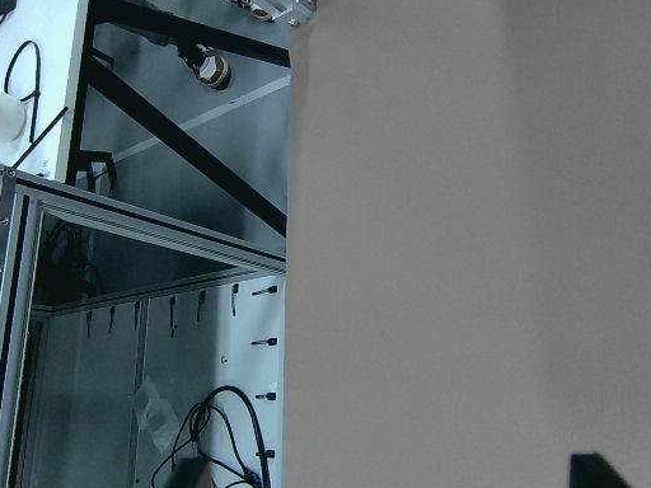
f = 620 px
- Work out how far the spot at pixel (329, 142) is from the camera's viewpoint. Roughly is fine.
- 503 millimeters
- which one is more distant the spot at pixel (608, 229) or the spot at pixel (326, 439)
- the spot at pixel (326, 439)
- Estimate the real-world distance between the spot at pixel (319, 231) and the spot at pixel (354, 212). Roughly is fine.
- 34 millimeters
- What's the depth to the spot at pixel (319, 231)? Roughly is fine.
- 489 millimeters
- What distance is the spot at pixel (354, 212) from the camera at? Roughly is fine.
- 472 millimeters
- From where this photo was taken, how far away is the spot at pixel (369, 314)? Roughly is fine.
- 437 millimeters
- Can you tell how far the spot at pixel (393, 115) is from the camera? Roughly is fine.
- 469 millimeters
